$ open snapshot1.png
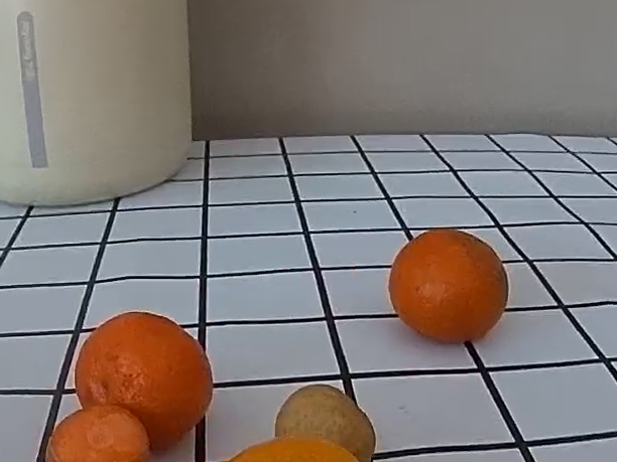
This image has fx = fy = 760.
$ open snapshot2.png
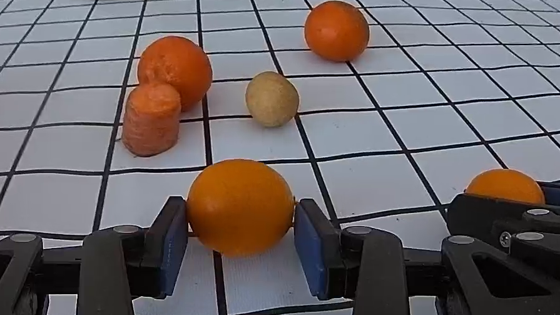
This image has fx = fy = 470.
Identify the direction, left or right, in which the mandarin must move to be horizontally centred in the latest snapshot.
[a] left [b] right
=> b
